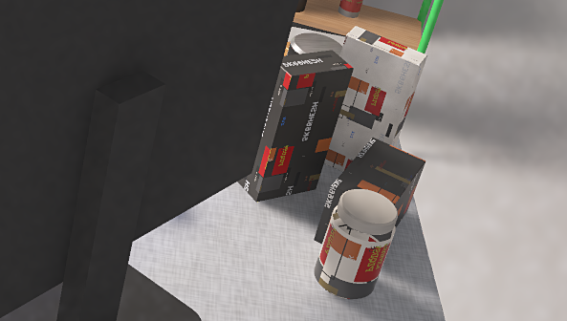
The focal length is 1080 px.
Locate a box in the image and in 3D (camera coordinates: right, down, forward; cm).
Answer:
(373, 94), at (10.7, -7.9, 128.6)

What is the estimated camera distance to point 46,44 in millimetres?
759

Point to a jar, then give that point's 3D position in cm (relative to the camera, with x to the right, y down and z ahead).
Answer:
(356, 244), at (7.4, 8.5, 110.0)

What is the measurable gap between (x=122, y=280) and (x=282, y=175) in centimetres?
32.4

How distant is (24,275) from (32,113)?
0.547ft

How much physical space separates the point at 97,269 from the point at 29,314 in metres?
0.116

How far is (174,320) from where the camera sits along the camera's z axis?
1.040 meters

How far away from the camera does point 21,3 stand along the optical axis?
2.348 feet

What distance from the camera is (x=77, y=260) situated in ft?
3.011

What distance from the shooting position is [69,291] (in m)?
0.939

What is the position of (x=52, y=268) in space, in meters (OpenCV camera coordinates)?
(-0.197, 0.092, 0.917)

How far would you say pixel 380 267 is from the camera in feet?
3.714

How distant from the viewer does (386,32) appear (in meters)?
2.593

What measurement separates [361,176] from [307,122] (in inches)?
3.40

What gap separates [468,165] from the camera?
274.1cm

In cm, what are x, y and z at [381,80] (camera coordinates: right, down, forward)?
(11.6, -9.4, 127.4)
